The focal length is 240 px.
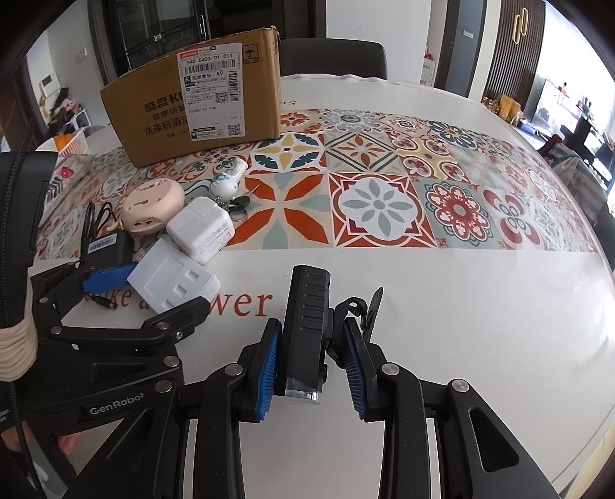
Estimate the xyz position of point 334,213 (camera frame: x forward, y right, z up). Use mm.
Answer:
(204, 21, 45)

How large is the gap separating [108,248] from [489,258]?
0.350 metres

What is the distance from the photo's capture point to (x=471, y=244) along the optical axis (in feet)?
0.607

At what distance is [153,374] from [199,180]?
0.226m

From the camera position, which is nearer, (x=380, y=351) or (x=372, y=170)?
(x=380, y=351)

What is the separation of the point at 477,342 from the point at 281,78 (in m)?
0.672

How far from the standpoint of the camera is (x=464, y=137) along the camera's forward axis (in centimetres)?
30.7

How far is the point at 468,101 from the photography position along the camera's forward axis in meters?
0.465

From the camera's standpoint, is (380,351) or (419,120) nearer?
(380,351)

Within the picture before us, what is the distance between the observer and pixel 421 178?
0.233m

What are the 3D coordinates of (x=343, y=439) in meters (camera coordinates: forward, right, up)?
(0.113, 0.019, -0.105)

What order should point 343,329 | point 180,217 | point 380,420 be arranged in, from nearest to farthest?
1. point 380,420
2. point 343,329
3. point 180,217

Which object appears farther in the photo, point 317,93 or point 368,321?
point 317,93

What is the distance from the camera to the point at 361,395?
0.069 meters

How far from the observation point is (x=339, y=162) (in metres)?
0.246

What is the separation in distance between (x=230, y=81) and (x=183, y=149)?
0.389 feet

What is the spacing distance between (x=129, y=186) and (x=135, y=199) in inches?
5.02

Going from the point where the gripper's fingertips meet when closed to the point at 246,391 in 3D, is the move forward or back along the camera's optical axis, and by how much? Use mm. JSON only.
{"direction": "back", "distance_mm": 60}

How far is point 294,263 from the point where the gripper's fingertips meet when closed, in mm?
63

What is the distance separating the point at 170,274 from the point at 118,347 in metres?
0.085

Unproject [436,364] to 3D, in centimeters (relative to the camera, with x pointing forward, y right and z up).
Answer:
(13.4, 8.5, -6.8)

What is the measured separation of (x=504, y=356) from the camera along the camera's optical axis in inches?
5.11

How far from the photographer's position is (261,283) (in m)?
0.169

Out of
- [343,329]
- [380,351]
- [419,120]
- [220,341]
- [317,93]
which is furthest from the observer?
[317,93]

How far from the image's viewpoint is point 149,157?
10.24 inches

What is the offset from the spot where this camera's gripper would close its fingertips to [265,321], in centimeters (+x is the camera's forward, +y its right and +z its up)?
(2.5, -3.1, -0.2)

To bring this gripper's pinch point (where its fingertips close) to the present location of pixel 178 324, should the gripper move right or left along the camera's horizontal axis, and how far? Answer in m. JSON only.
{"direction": "left", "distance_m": 0.074}
